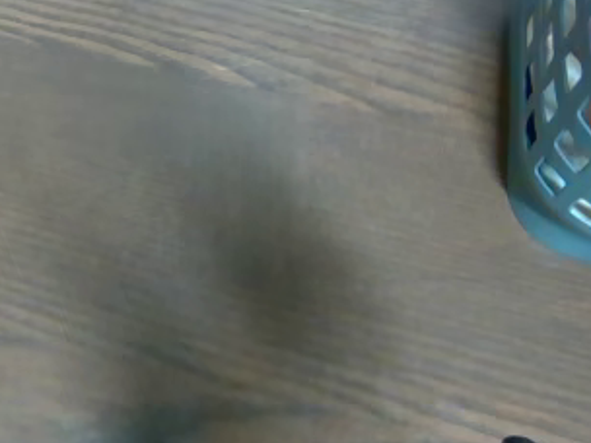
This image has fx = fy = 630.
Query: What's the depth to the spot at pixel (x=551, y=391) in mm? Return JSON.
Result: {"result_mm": 327}
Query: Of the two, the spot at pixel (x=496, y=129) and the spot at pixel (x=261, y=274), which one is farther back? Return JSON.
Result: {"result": "spot at pixel (x=496, y=129)"}
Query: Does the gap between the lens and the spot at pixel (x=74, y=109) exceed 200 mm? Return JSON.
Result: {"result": true}
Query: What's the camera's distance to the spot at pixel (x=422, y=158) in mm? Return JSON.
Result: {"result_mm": 380}
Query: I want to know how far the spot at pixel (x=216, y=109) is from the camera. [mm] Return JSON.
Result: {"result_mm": 372}
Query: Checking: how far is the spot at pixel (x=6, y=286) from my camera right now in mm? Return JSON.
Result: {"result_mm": 300}
